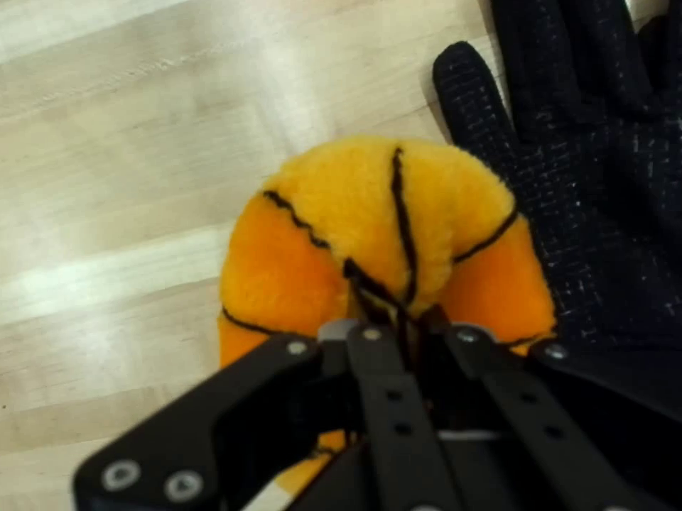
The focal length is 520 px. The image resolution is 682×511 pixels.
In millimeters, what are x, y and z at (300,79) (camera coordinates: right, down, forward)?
(-19, -82, 241)

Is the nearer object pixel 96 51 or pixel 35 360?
pixel 96 51

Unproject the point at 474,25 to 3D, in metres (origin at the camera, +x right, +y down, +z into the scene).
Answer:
(0.057, -0.100, 0.231)

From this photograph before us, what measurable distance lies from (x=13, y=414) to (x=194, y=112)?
0.205 m

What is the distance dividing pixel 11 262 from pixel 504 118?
259 mm

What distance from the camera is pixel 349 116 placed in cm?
24.3

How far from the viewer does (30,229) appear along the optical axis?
26.6 centimetres

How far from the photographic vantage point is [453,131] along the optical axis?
230mm

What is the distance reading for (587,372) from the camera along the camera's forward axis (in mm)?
117

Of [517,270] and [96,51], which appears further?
[96,51]

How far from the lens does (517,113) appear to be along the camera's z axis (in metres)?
0.228

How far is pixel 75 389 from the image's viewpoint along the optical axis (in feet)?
0.928

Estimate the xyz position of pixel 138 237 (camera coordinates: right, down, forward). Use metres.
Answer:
(-0.105, -0.009, 0.263)

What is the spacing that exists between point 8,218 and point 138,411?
0.415 ft

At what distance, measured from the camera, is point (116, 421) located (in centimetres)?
28.5

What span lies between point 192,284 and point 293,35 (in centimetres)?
13.2

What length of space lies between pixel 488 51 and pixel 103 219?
0.202 metres

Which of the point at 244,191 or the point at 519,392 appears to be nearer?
the point at 519,392

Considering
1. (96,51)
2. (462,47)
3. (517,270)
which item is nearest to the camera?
(517,270)

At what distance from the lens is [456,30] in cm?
23.2

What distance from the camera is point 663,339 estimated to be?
234 millimetres

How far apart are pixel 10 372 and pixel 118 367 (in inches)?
2.63

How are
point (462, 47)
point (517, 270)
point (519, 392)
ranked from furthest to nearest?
point (462, 47) → point (517, 270) → point (519, 392)
